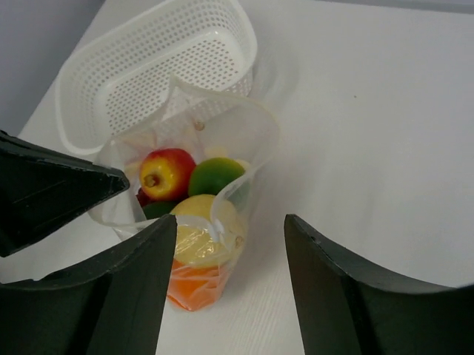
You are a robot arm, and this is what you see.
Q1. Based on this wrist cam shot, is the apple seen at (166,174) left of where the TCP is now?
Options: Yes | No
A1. Yes

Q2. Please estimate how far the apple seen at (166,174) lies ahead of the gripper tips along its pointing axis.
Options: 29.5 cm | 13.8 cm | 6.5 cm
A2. 13.8 cm

